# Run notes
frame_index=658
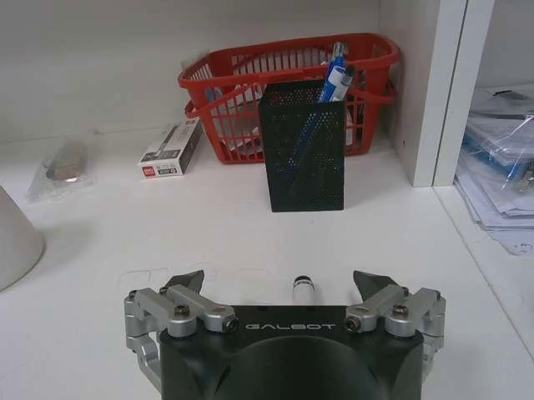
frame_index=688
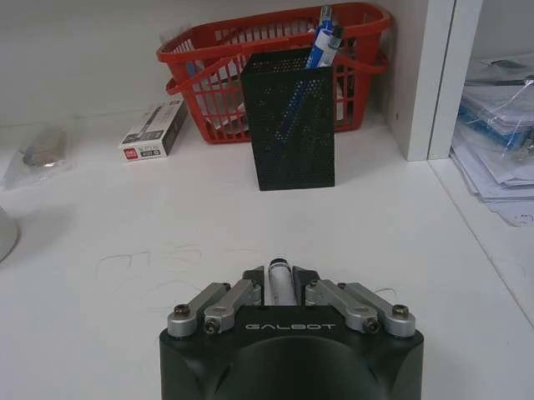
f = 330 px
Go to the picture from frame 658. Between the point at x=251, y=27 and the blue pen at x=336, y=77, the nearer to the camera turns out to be the blue pen at x=336, y=77.
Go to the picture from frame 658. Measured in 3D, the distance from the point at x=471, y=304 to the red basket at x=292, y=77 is 25.0 centimeters.
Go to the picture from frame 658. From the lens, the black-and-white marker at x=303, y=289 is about 23.2 centimeters away.
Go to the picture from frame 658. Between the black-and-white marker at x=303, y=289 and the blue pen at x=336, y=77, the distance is 16.6 centimeters.
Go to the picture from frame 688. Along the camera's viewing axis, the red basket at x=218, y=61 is 32.6 centimeters out.
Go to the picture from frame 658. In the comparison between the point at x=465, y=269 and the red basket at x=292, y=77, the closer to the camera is the point at x=465, y=269.
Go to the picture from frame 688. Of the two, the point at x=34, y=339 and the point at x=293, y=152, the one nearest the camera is the point at x=34, y=339.
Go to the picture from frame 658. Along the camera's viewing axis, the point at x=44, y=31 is 51.1 centimeters out.
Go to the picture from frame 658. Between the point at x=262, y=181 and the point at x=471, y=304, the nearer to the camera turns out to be the point at x=471, y=304.
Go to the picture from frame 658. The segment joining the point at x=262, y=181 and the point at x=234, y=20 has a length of 26.1 centimeters.
